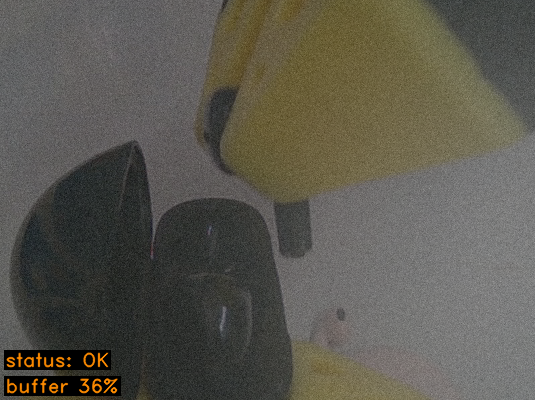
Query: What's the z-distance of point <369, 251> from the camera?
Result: 267mm
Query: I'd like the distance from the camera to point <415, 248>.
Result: 269mm
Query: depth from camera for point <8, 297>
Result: 252mm
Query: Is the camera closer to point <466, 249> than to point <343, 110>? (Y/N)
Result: N
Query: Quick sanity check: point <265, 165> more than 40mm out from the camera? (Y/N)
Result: Y
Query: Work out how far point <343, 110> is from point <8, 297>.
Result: 234mm
